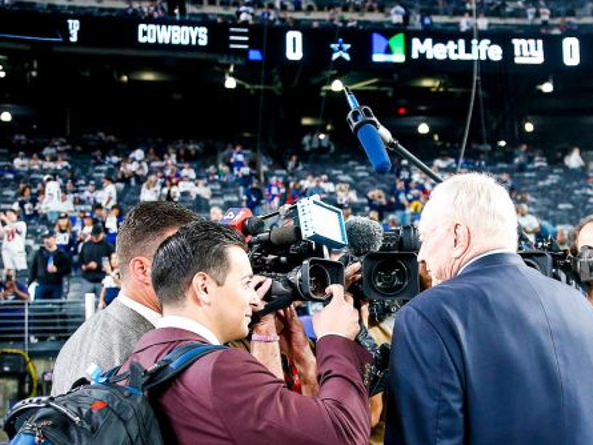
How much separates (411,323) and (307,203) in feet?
1.19

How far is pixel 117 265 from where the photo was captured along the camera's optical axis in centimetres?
314

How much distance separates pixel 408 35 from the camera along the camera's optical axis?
21.1 metres

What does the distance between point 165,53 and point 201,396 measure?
1935cm

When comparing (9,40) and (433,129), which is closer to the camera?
(9,40)

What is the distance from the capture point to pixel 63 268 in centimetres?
1525

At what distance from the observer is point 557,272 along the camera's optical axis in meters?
2.91

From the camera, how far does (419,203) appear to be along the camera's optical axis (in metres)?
19.4

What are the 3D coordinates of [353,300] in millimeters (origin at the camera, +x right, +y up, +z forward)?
(138, -185, 2272)

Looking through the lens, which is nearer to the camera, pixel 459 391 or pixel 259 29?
pixel 459 391

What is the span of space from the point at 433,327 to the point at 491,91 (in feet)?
77.8

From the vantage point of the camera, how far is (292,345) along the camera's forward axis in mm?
2657

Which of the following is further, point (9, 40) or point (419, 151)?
point (419, 151)

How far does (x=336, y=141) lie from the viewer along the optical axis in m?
26.4

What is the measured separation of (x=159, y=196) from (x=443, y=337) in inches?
714

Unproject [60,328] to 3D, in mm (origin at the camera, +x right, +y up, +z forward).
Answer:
(-3116, -1455, 13539)

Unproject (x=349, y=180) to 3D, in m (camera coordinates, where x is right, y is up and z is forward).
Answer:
(1.35, 1.01, 23.71)

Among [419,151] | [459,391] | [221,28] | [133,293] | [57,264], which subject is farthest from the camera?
[419,151]

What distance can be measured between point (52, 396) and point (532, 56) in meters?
20.2

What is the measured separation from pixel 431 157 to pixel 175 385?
23.4 m

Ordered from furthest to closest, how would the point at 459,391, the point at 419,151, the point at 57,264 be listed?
1. the point at 419,151
2. the point at 57,264
3. the point at 459,391

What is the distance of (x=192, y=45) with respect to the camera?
20585 millimetres

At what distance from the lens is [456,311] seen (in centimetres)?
201
